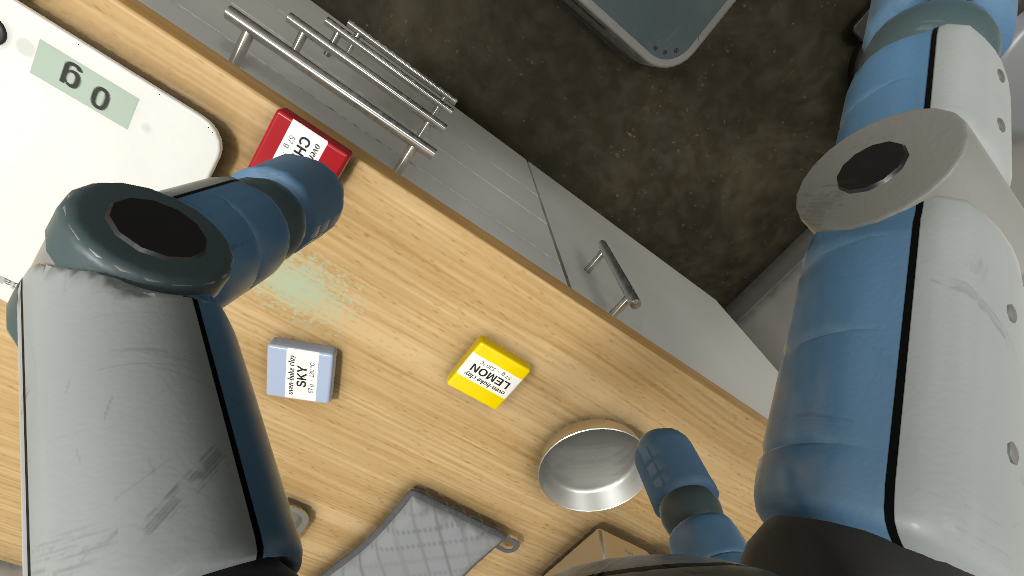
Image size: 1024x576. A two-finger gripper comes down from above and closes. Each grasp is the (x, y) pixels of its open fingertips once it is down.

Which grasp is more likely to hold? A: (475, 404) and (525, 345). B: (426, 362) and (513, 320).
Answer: A

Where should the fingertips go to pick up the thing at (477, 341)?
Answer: [[453, 349], [521, 388]]

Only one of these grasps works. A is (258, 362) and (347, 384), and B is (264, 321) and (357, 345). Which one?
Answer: A

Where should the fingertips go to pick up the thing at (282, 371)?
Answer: [[259, 360], [347, 374]]

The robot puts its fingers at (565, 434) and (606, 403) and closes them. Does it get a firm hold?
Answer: No

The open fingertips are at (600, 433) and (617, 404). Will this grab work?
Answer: Yes

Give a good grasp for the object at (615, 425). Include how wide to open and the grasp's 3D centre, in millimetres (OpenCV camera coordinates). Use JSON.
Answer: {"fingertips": [[581, 398], [589, 439]], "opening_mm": 52, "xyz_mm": [72, 128, 487]}

